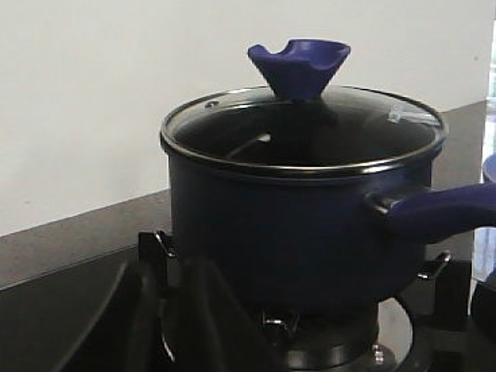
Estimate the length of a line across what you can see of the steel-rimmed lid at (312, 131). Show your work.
Actual size ~ 16.0 cm
Edge pixels: (161, 135), (446, 129)
Size in the image = sqrt((446 - 161)**2 + (135 - 129)**2) = 285 px
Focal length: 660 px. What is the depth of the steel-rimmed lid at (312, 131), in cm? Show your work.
Depth = focal length * actual size / size in the image = 660 * 16.0 / 285 = 37.1 cm
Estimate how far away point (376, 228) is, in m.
0.34
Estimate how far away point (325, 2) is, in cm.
74.8
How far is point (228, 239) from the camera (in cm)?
35.6
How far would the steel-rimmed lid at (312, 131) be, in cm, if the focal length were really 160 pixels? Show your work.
Depth = focal length * actual size / size in the image = 160 * 16.0 / 285 = 9.0 cm
